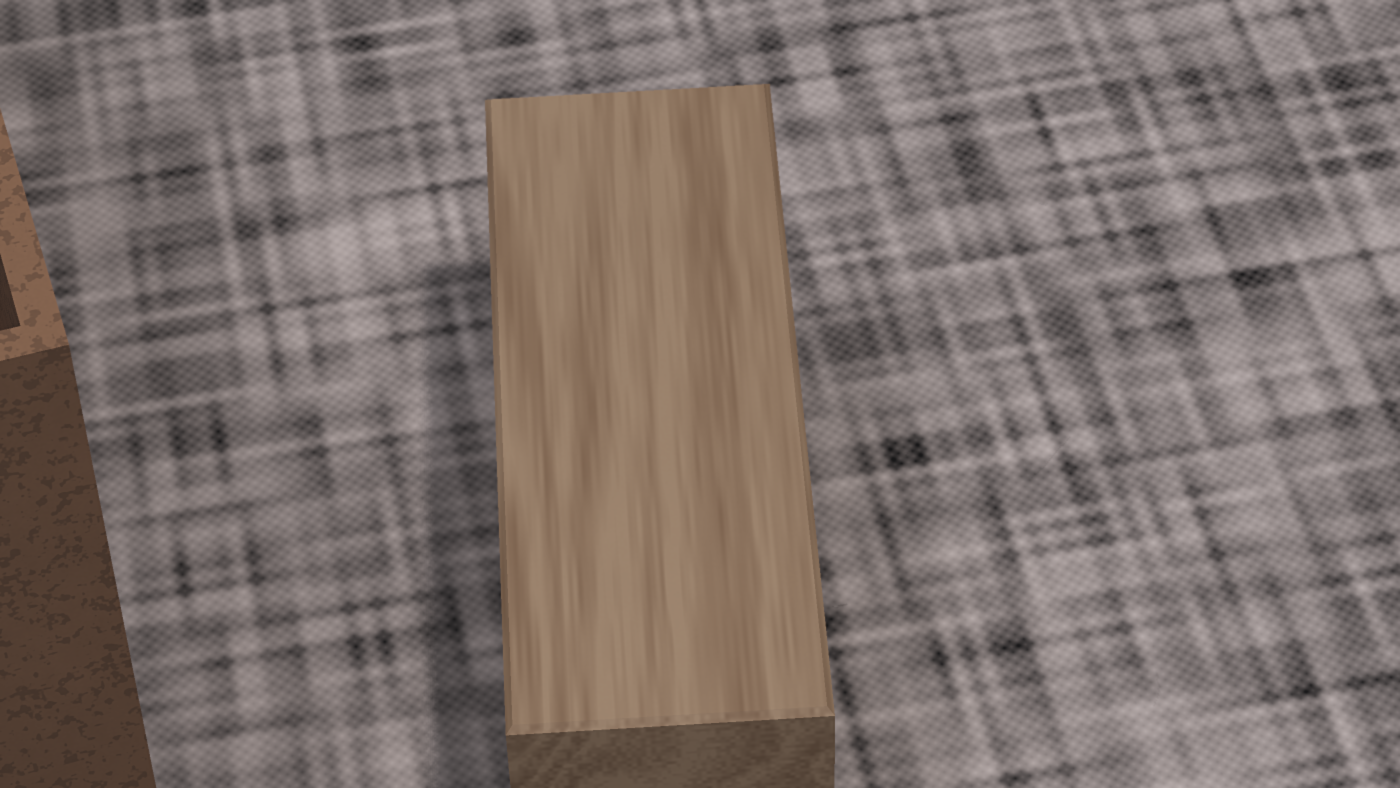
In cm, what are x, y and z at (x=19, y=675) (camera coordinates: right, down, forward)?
(-11.6, 4.8, 68.8)

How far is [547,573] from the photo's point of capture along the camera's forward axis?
72.2 cm

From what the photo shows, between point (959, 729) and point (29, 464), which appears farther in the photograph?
point (959, 729)

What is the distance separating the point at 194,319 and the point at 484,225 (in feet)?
0.22

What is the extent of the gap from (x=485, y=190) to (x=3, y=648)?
0.25 metres

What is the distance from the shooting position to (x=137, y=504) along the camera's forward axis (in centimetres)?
84.0

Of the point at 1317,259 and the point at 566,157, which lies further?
the point at 1317,259

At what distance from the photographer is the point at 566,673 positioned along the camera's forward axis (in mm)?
706

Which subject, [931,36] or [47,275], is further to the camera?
[931,36]

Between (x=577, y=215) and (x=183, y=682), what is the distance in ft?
0.41

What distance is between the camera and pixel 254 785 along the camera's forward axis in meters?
0.79

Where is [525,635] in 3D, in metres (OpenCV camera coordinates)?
(-0.031, 0.042, 0.712)

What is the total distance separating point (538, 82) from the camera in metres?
0.93

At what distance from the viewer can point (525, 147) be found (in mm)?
796

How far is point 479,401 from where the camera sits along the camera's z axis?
0.86 meters

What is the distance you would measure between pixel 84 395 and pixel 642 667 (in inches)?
7.95

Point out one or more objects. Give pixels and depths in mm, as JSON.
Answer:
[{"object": "block", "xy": [652, 448], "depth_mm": 742}]

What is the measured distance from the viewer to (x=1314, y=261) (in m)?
0.88
